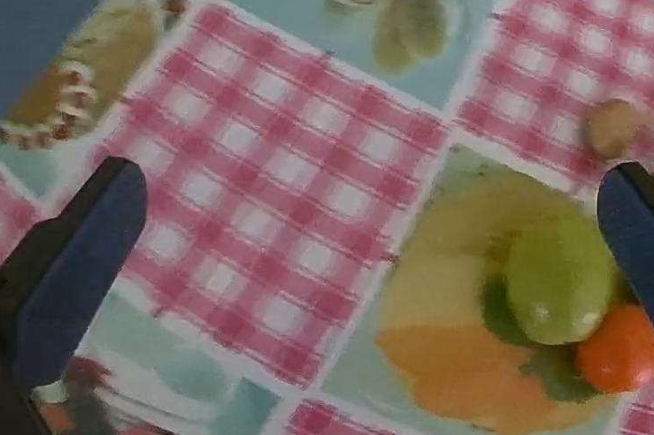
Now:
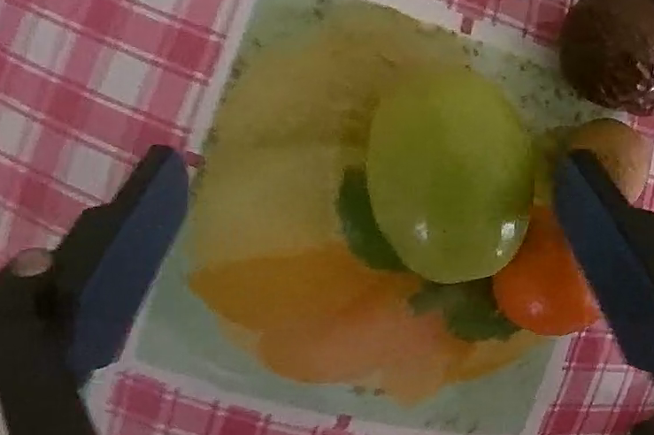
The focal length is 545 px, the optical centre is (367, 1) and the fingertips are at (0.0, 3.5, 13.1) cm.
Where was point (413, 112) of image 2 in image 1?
[541, 234]
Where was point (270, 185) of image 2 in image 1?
[440, 279]
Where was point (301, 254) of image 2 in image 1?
[453, 326]
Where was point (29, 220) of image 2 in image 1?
[260, 284]
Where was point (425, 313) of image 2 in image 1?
[528, 377]
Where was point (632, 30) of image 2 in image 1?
out of view
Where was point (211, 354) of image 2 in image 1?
[378, 390]
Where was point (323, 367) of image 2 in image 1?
[454, 406]
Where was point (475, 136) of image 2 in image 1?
[579, 249]
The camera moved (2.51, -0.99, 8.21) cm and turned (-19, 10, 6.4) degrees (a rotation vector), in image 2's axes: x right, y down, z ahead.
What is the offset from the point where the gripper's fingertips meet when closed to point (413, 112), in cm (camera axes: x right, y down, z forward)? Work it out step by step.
Match in image 1: (541, 234)
Lens distortion: too large to triangulate
Estimated depth: about 11.5 cm
Right of the camera = (x - centre x) * depth / focal length = (413 - 367) * 11.5 / 545 = 1.0 cm
Down from the camera = (y - centre y) * depth / focal length = (112 - 1) * 11.5 / 545 = 2.3 cm
Offset = (right, down, depth) - fingertips = (1.0, 2.3, 11.5) - (0.0, 3.5, 13.1) = (1.0, -1.2, -1.6) cm
Between the fingers? maybe
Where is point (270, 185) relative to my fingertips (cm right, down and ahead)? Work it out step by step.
Match in image 1: (440, 279)
Lens distortion: too large to triangulate
Estimated depth: about 13.2 cm
Right of the camera: about -2.5 cm
Down from the camera: about 4.7 cm
Offset = (right, down, depth) - fingertips = (-2.5, 4.7, 13.2) - (0.0, 3.5, 13.1) = (-2.5, 1.2, 0.1) cm
Between the fingers? maybe
